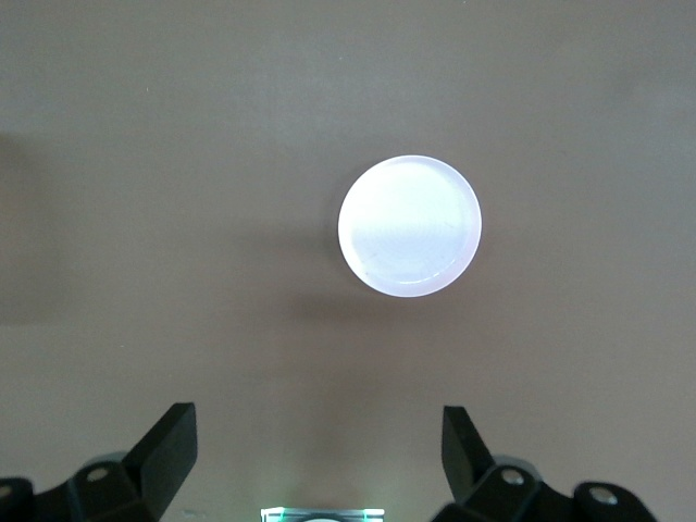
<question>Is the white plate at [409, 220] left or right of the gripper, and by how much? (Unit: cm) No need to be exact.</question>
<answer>Right by 9 cm</answer>
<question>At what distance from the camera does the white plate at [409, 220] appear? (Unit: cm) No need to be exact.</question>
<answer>55 cm</answer>
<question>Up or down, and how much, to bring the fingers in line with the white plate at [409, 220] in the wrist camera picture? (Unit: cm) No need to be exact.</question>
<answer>Up by 7 cm</answer>
